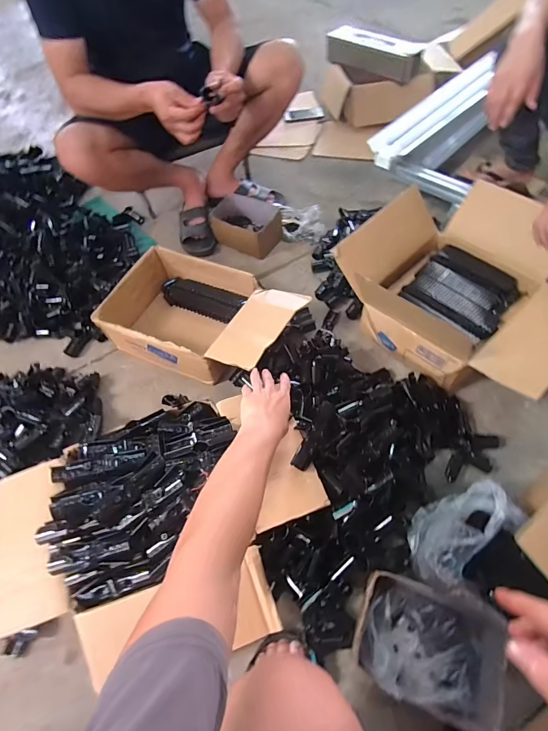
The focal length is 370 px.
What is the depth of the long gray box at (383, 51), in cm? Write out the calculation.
Edges: (326, 43), (420, 65)
Real span ~ 36.9 cm
Span in pixels = sqrt((420 - 326)**2 + (65 - 43)**2) = 97 px
Depth = focal length * real span / span in pixels = 370 * 36.9 / 97 = 140.8 cm
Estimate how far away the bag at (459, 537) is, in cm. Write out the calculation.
Edges: (415, 572), (504, 489)
Real span ~ 21.4 cm
Span in pixels = sqrt((504 - 415)**2 + (572 - 489)**2) = 122 px
Depth = focal length * real span / span in pixels = 370 * 21.4 / 122 = 64.9 cm
